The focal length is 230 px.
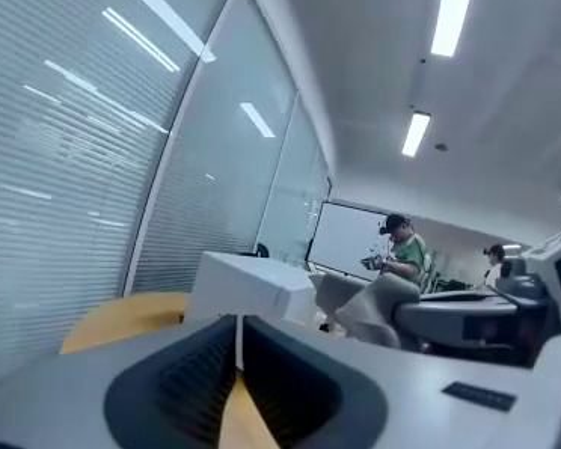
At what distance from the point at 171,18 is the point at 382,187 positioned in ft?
13.763

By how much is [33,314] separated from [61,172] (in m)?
0.462

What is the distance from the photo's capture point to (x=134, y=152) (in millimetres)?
667

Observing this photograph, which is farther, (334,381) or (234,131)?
(234,131)

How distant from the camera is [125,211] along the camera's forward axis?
697 mm

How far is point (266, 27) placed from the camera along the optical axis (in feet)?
3.832

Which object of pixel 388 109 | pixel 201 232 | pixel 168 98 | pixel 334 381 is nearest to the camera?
pixel 334 381

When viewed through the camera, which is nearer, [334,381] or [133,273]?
[334,381]

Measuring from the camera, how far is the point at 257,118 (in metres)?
1.345

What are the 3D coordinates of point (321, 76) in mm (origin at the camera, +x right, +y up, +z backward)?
(526, 1663, -2310)

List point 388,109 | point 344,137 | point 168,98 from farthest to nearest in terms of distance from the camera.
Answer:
point 344,137 → point 388,109 → point 168,98

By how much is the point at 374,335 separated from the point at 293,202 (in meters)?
2.232

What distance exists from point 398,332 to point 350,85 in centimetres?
310.6

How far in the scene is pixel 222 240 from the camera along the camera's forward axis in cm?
132.5

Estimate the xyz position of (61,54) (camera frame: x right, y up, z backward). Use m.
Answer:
(-0.562, 0.456, -0.332)

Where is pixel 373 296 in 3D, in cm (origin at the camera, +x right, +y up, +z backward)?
(8.3, -6.3, -19.8)

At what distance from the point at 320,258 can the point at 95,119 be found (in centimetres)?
289.2

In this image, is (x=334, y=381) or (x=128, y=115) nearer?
(x=334, y=381)

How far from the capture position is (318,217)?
3.207 m

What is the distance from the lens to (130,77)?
55.5 cm

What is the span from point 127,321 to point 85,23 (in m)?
0.895

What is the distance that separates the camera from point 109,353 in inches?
2.17

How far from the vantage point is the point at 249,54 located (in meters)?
1.098
